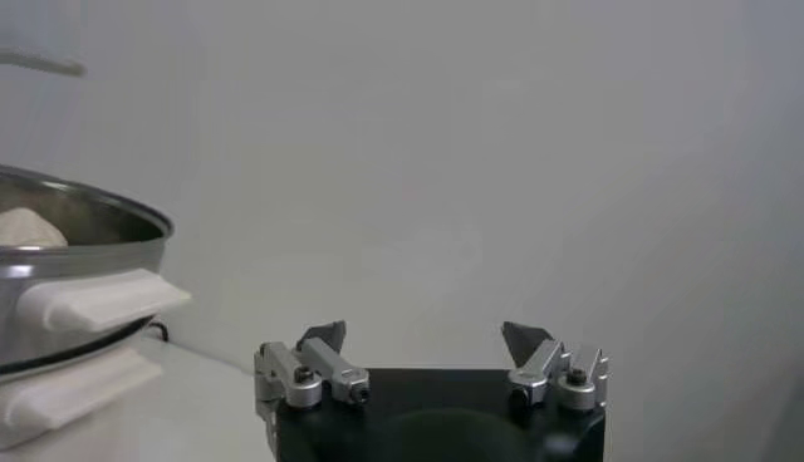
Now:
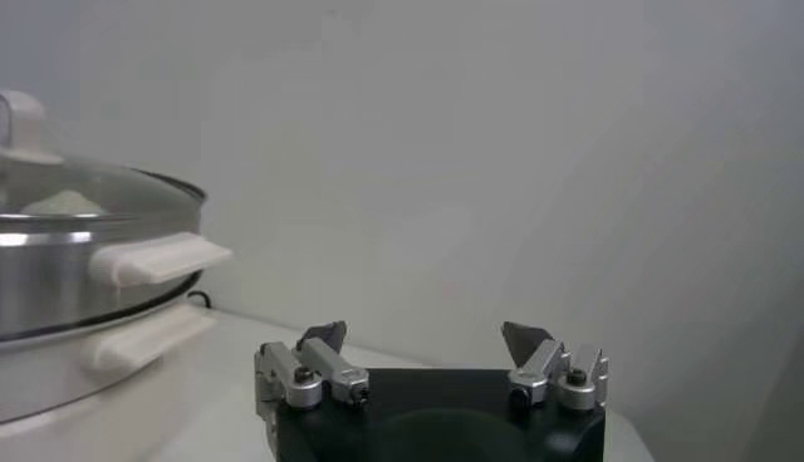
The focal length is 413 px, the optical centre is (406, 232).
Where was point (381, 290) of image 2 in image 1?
[352, 339]
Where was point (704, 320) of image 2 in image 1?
[681, 398]
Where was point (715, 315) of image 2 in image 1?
[693, 394]
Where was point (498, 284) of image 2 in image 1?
[474, 343]
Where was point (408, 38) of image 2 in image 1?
[404, 87]
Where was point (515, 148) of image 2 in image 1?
[501, 206]
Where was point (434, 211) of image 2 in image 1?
[414, 262]
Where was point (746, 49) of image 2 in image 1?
[728, 133]
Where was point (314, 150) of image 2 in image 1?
[297, 187]
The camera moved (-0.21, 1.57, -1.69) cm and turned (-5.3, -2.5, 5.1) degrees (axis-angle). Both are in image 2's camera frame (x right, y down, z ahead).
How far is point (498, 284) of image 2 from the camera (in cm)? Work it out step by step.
Same point in image 1: (474, 343)
Lens distortion: small
Corrected for the turn = (474, 343) rotated by (5.3, 2.5, -5.1) degrees = (499, 297)
Disparity in y = 297 − 284 = 13 px
Pixels from centre = 297 − 232 = 65 px
Depth = (focal length × move down − pixels from centre × move ahead) / disparity = (413 × 1.57 − 65 × (-1.69)) / 13 = (648.41 − (-109.85)) / 13 = 758.26 / 13 = 58.3 cm
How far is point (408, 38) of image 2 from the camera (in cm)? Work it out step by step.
Same point in image 1: (404, 87)
Lens distortion: small
Corrected for the turn = (404, 87) rotated by (5.3, 2.5, -5.1) degrees = (407, 43)
Disparity in y = 43 − 38 = 5 px, too small to triangulate
Estimated depth ≈ 54.7 cm
